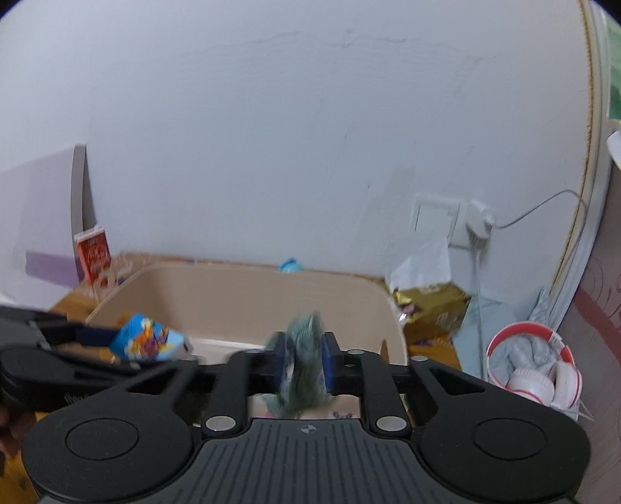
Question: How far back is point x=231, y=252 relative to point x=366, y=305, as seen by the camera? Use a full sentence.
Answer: The additional distance from the camera to point x=231, y=252, beyond point x=366, y=305, is 11.0 in.

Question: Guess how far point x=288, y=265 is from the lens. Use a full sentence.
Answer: The depth of point x=288, y=265 is 17.8 in.

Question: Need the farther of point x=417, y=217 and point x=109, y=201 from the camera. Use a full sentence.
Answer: Out of point x=417, y=217 and point x=109, y=201, the one further from the camera is point x=109, y=201.

